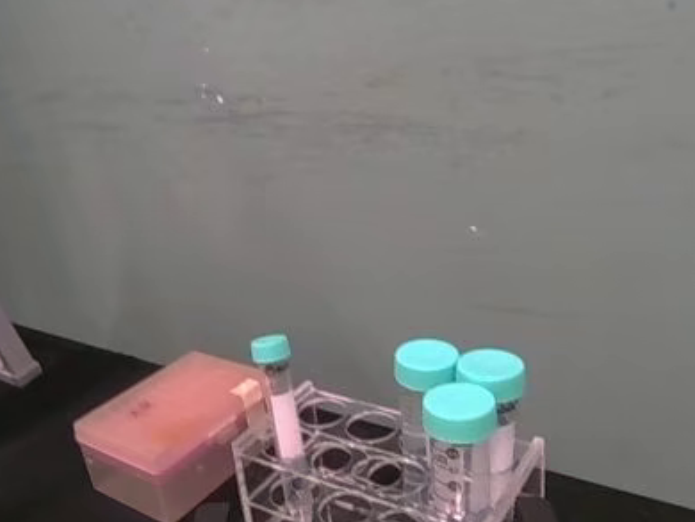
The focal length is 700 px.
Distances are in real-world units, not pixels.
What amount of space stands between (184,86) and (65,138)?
27.6cm

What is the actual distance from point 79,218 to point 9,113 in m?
0.200

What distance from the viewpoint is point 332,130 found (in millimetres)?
787

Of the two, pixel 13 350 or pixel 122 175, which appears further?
pixel 122 175

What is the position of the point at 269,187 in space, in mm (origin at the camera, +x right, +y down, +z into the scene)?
(-96, -90, 865)

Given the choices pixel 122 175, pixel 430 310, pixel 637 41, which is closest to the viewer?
pixel 637 41

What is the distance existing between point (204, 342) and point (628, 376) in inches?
23.63

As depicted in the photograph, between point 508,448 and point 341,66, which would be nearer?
point 508,448

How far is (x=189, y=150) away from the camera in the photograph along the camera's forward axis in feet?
2.993

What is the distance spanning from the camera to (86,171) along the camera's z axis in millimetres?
1046

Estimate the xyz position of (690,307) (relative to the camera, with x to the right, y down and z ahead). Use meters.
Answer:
(0.317, 0.043, 0.657)

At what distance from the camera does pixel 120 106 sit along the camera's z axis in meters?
0.951

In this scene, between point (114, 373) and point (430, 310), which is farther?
point (430, 310)

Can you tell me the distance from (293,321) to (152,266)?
259 millimetres

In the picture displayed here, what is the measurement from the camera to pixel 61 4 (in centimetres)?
93.7

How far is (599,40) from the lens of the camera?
2.011 feet

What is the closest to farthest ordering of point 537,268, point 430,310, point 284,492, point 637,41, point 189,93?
1. point 284,492
2. point 637,41
3. point 537,268
4. point 430,310
5. point 189,93

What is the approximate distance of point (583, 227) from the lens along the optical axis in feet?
2.235

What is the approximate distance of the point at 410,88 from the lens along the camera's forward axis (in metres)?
0.719

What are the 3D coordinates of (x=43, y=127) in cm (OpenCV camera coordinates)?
(-46.7, -20.5, 106.0)

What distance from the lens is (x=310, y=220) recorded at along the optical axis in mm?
851

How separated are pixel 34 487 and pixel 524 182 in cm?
50.6

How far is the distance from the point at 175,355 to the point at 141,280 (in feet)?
0.427
